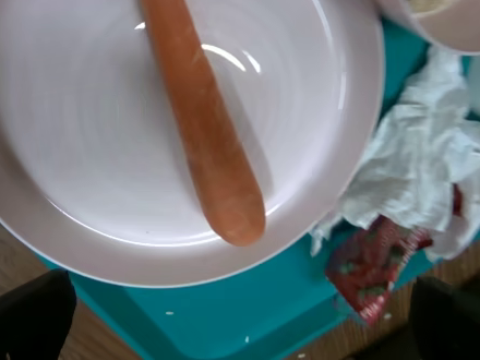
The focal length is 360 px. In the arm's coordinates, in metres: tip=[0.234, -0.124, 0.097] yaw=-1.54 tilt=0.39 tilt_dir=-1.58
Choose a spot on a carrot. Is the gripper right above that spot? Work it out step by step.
Carrot: at (228, 192)
Where the gripper would land: (166, 147)
Error right in the image ≈ 0.022 m
Error up in the image ≈ -0.017 m
Image right, in the arm's axes = (cos(yaw), sin(yaw)) = (cos(-1.54), sin(-1.54)) = (0.031, -1.000)
Image up, in the arm's axes = (-sin(yaw), cos(yaw)) = (1.000, 0.031)
Move = error right × image right + error up × image up = 0.022 × (0.031, -1.000) + (-0.017) × (1.000, 0.031) = (-0.016, -0.023) m
Target = tip + move = (0.234, -0.124) + (-0.016, -0.023) = (0.218, -0.147) m
Distance to move = √((-0.016)² + (-0.023)²) = 0.028 m
Lined up (within 0.02 m)? 0.028 ≥ 0.02, so no
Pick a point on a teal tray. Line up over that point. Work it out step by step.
Teal tray: at (275, 314)
Where the gripper would land: (166, 147)
Error right in the image ≈ 0.068 m
Error up in the image ≈ -0.150 m
Image right, in the arm's axes = (cos(yaw), sin(yaw)) = (cos(-1.54), sin(-1.54)) = (0.031, -1.000)
Image up, in the arm's axes = (-sin(yaw), cos(yaw)) = (1.000, 0.031)
Move = error right × image right + error up × image up = 0.068 × (0.031, -1.000) + (-0.150) × (1.000, 0.031) = (-0.148, -0.073) m
Target = tip + move = (0.234, -0.124) + (-0.148, -0.073) = (0.086, -0.197) m
Distance to move = √((-0.148)² + (-0.073)²) = 0.165 m
Lined up before moving (within 0.02 m)? 0.165 ≥ 0.02, so no
